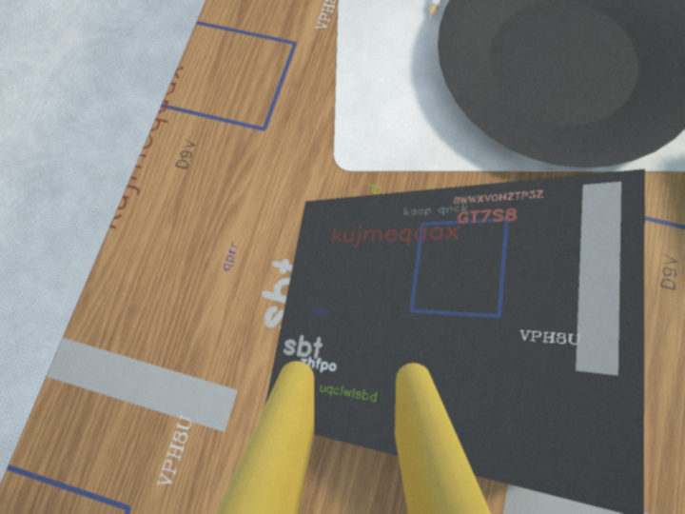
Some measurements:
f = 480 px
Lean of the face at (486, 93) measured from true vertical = 68°
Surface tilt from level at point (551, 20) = 0°
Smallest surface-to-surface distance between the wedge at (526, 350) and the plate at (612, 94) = 4.2 centimeters
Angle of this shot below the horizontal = 75°
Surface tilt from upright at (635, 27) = 67°
